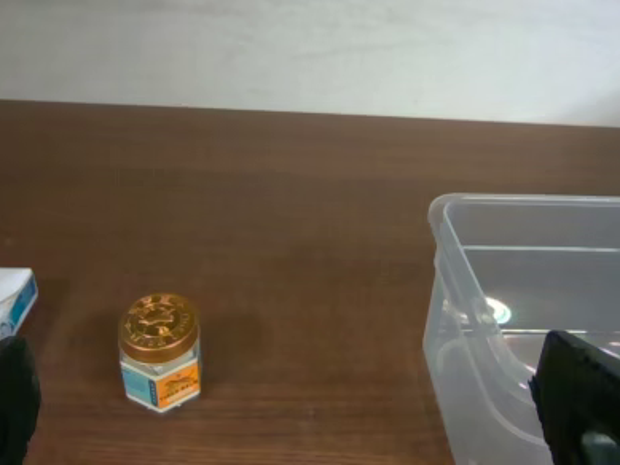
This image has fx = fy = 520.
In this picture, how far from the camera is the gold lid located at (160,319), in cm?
26.2 centimeters
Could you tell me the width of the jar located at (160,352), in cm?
3.7 centimeters
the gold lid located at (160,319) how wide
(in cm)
3.9 centimeters
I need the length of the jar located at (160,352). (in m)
0.060 meters
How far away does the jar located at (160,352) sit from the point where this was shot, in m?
0.251 meters
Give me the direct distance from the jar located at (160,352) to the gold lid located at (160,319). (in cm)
1.8 centimeters
